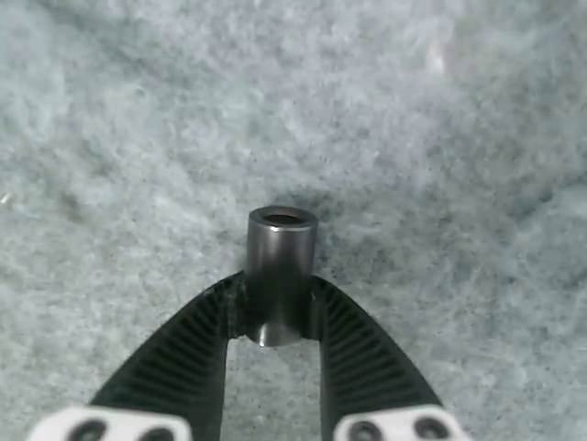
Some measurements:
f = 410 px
Given the sleeve at pixel <281, 261> and the point at <462, 279>, return the one closer to the camera. Tell me briefly.
=> Should be the sleeve at pixel <281, 261>.
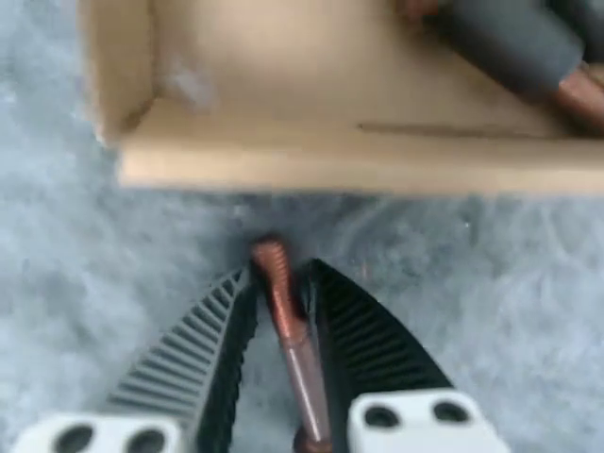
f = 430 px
Given the copper-coloured threaded bolt at pixel <284, 322> and the point at <576, 439>, return the one closer to the camera. Tell me briefly.
=> Should be the copper-coloured threaded bolt at pixel <284, 322>.
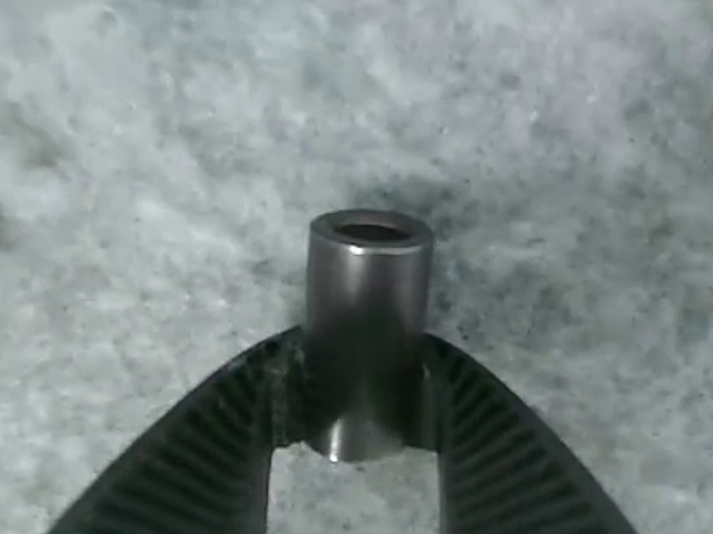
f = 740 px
Given the point at <47, 438> and the glossy dark grey sleeve at pixel <368, 319>, return the one closer to the camera. Tell me briefly.
=> Should be the glossy dark grey sleeve at pixel <368, 319>.
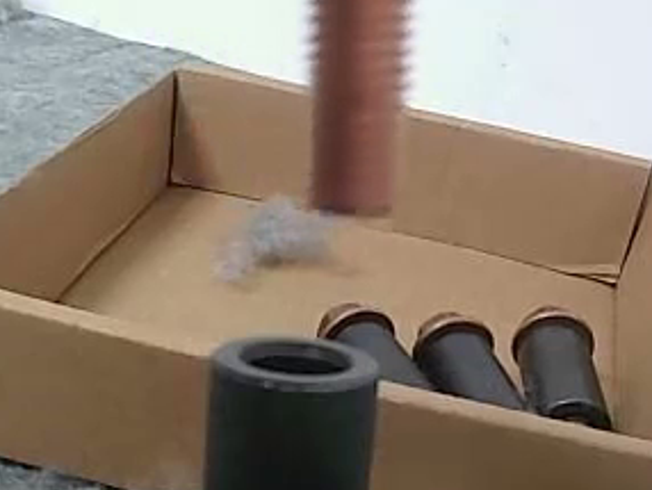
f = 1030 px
Given the box at pixel <49, 354> and the black sleeve at pixel <290, 459>, return the one closer to the camera. Tell me briefly.
=> Should be the black sleeve.
